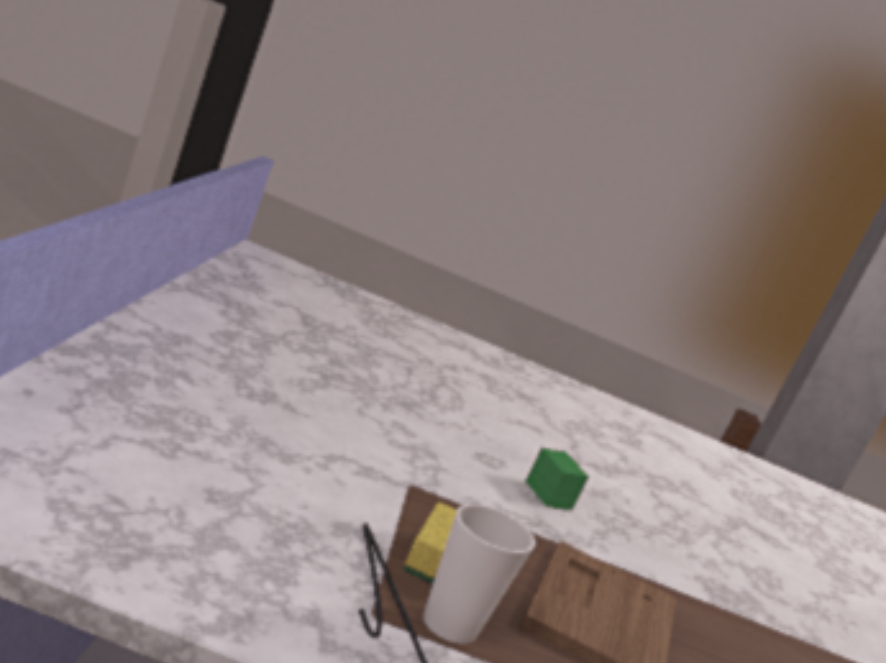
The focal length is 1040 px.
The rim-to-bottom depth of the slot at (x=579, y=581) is 0.8 centimeters.
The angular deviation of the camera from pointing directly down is 74 deg.
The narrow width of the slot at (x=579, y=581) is 3.6 centimeters.
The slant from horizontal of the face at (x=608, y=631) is 0 deg.
